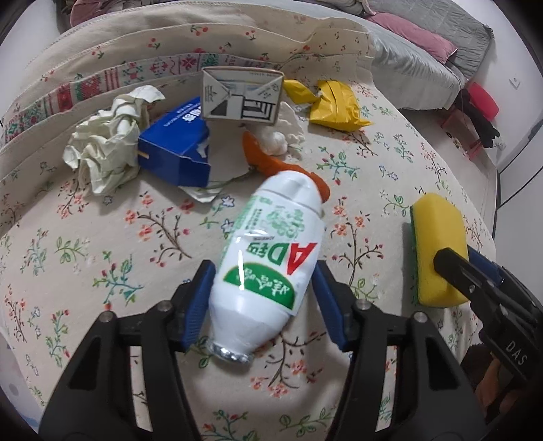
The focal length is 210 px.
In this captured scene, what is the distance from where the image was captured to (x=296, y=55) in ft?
0.689

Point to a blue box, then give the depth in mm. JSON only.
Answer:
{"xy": [176, 149], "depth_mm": 121}

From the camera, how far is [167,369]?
0.045 m

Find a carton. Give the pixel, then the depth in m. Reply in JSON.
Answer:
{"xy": [241, 98], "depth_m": 0.110}

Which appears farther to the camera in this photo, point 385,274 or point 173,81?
point 173,81

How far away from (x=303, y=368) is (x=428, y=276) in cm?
10.2

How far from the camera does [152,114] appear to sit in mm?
169

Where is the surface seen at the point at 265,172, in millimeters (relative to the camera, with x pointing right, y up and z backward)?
(2, 30, -151)

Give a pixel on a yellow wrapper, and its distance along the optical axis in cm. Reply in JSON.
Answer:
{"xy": [333, 105], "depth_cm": 19.6}

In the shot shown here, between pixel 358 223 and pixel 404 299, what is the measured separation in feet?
0.244

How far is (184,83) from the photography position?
16.7cm

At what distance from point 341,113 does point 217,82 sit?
146 mm

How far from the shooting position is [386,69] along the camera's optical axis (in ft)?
1.017

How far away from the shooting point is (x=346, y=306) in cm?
7.7

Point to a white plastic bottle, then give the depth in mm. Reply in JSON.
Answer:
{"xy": [268, 258], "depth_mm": 106}

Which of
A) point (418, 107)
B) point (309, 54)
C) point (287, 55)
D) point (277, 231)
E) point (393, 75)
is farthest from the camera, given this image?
point (418, 107)

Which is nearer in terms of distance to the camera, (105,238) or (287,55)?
(105,238)

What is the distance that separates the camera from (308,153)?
0.178 m

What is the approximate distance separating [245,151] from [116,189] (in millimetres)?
110

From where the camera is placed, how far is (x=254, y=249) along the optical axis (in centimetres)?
10.8

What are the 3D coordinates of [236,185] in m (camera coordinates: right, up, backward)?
(-0.020, 0.021, -0.153)
